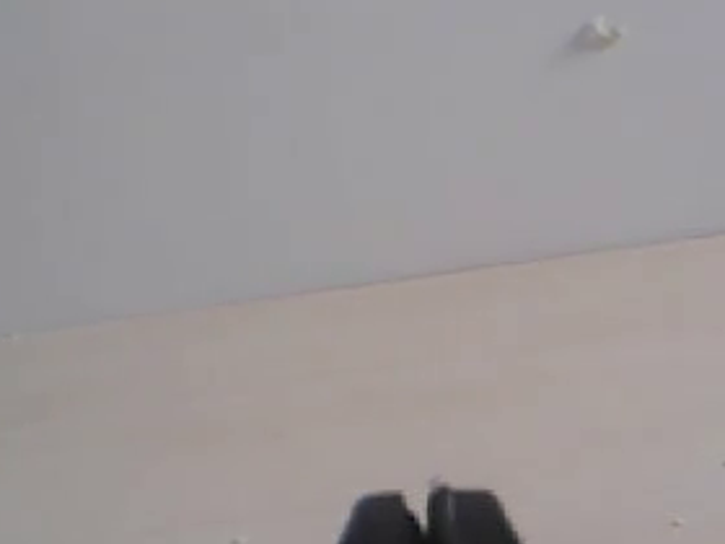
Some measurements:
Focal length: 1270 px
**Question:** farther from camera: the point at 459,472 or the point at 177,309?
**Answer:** the point at 177,309

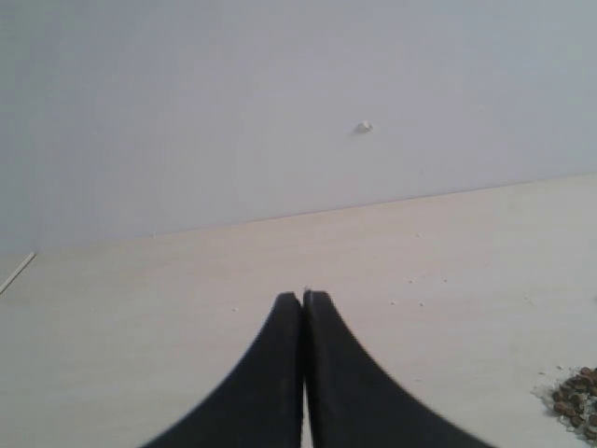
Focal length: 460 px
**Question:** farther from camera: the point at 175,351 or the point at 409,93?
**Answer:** the point at 409,93

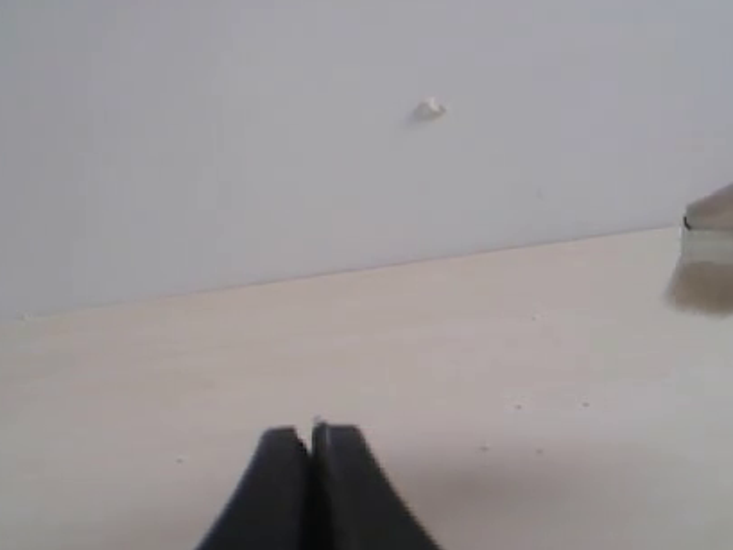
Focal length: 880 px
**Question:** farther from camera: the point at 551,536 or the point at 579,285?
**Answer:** the point at 579,285

